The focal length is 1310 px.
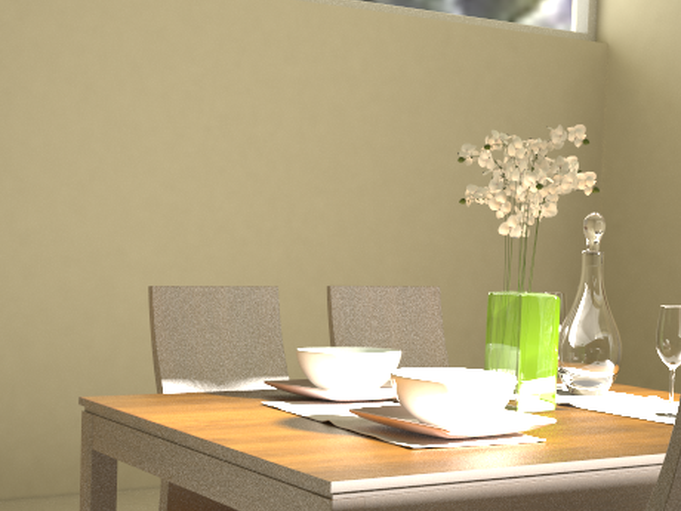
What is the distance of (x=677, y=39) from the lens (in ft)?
22.0

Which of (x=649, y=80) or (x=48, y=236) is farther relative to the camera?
(x=649, y=80)

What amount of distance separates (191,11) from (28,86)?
2.71 feet

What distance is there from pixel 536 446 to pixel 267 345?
1.04m

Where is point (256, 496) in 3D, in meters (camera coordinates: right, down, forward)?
(-0.14, 0.39, 2.12)

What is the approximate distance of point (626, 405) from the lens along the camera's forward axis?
2931 millimetres

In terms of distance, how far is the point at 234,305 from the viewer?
10.4 feet

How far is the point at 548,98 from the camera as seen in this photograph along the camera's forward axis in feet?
22.6

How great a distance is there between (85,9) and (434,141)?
1885mm

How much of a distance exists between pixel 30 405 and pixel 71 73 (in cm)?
139

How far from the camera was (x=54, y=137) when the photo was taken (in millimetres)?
5436

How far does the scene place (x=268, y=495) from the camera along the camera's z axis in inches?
82.3

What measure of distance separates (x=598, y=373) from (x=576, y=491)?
2.85 ft

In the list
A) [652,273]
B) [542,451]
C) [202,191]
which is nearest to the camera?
[542,451]

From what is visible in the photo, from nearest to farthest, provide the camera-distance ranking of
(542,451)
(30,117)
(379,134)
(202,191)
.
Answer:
(542,451), (30,117), (202,191), (379,134)

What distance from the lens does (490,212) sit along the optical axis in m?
6.71

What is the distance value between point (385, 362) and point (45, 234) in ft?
9.69

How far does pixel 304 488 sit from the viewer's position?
2007mm

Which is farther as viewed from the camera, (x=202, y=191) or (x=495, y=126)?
(x=495, y=126)

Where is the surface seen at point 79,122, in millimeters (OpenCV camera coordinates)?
(-1094, -556, 5494)

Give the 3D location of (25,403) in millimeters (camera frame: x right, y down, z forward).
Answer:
(-1308, 615, 5404)

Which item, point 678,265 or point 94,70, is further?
point 678,265

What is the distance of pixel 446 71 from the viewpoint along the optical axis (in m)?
6.52
